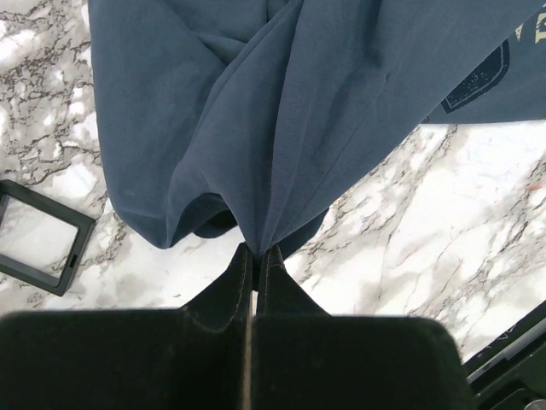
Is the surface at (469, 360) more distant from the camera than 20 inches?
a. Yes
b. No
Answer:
b
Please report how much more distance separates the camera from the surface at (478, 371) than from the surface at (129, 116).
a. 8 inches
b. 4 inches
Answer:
b
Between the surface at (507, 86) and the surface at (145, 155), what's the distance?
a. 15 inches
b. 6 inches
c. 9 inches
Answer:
c
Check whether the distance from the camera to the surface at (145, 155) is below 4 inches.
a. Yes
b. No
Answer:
b
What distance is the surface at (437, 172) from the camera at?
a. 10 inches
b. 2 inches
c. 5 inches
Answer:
a
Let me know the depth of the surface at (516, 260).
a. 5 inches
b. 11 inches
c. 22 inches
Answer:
b
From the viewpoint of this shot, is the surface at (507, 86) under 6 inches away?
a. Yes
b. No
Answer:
b
